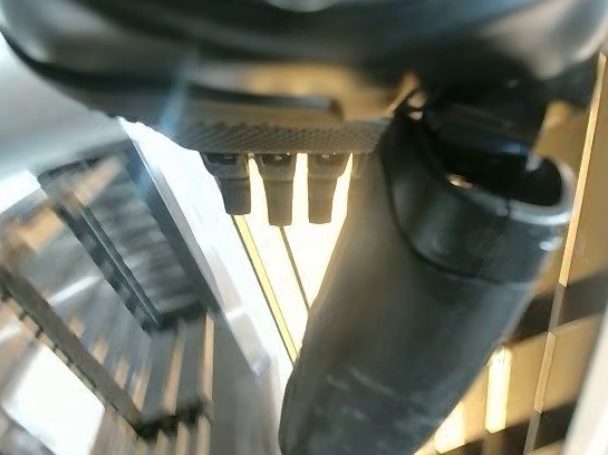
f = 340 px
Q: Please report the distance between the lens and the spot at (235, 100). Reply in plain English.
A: Roughly 2.3 in from the viewpoint.
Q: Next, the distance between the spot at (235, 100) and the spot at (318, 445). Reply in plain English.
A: About 3.3 in.
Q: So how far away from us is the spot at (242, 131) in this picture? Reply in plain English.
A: Roughly 2.7 in from the viewpoint.
